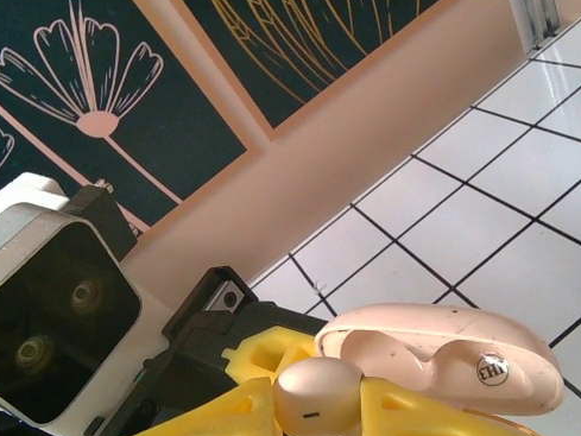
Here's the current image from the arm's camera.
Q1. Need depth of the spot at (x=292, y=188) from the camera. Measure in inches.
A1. 25.5 inches.

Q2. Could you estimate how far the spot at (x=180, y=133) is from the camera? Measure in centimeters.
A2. 56.9 centimeters.

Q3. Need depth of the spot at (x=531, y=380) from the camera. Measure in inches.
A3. 3.5 inches.

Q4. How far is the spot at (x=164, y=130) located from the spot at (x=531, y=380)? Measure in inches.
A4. 20.9 inches.

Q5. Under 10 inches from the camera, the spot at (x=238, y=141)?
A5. No.

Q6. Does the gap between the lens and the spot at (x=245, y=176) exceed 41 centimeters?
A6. Yes.

